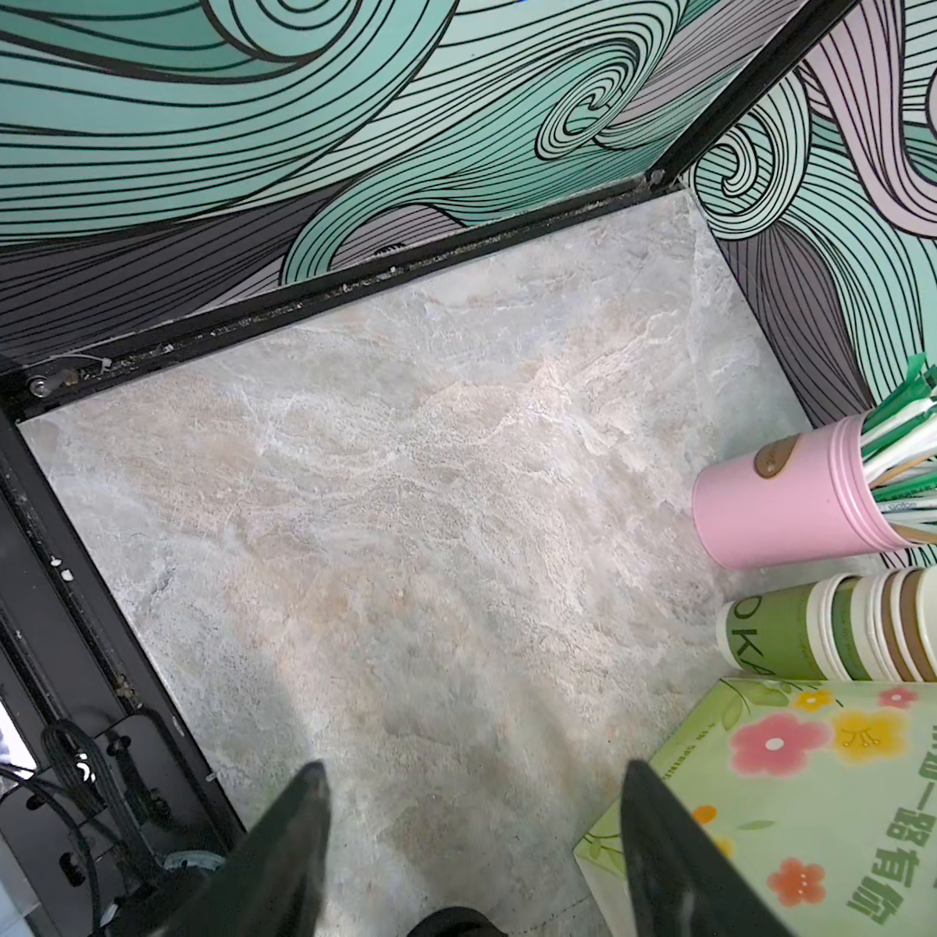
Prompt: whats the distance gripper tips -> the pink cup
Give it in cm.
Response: 43.6 cm.

